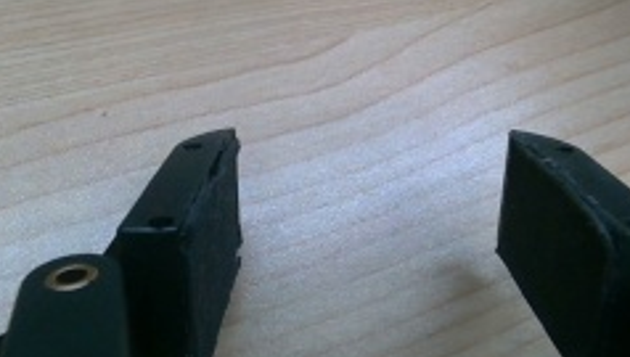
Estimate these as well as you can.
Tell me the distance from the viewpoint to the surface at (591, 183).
Looks like 77 mm.

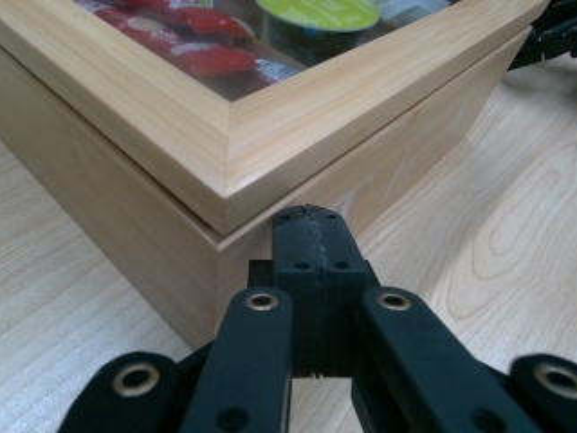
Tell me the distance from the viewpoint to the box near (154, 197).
Looks like 97 mm.

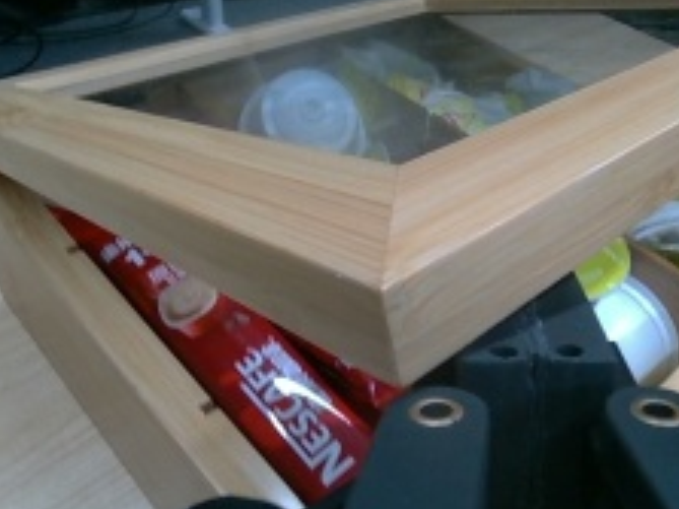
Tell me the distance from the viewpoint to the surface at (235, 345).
Looks like 171 mm.

